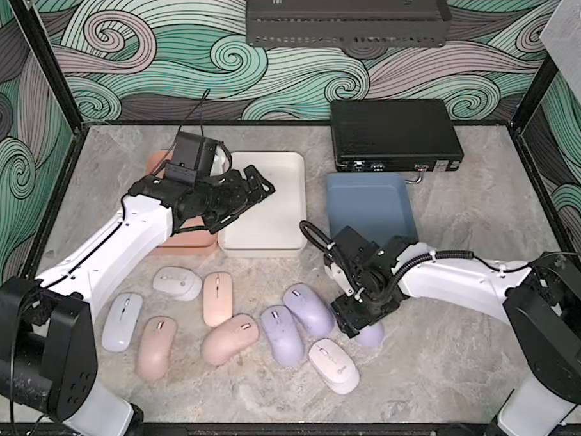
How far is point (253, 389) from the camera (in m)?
0.818
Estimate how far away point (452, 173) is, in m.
1.128
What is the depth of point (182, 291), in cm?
90.9
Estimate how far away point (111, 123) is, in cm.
127.6
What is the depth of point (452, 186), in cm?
110.0
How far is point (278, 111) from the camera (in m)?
1.256
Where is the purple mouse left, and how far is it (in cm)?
(287, 346), 84.3 cm
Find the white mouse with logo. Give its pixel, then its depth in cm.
(331, 362), 82.1 cm
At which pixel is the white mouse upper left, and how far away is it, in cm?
(180, 283), 91.4 cm
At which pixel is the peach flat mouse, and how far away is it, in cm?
(217, 285), 92.0 cm
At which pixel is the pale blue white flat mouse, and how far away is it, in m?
(117, 333), 0.871 m
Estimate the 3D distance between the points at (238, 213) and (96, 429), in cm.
35.6
